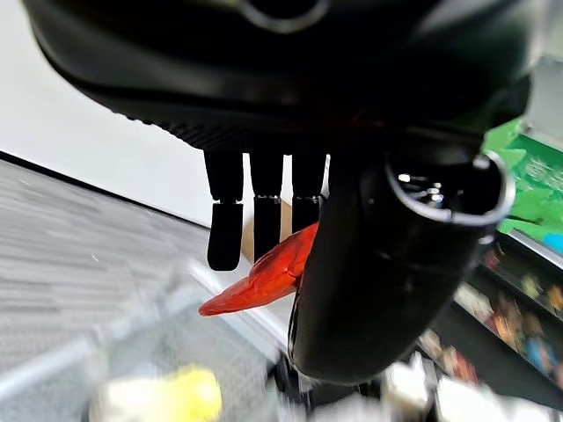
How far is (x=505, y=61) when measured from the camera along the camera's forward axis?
4.3 centimetres

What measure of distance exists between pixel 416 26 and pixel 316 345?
88mm

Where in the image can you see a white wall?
(80, 115)

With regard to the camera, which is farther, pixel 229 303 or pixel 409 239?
pixel 229 303

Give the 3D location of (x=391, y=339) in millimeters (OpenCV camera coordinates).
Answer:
(28, 34, 78)

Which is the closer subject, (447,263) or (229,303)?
(447,263)

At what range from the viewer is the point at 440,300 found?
0.07 m

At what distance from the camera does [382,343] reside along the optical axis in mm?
79

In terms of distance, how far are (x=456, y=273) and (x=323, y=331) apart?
0.04 m

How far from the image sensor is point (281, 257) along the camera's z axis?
134 mm

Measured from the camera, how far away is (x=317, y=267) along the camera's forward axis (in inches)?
3.12

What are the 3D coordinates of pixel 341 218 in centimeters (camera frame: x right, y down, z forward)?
(1.1, -0.1, 6.3)

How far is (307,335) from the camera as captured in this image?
0.302 feet

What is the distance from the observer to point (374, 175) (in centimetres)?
5.3

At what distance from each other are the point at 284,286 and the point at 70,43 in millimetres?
111

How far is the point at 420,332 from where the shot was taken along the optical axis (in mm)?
75

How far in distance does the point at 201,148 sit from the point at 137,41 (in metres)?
0.04

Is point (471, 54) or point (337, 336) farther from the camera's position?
point (337, 336)

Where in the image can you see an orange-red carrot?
[260,279]
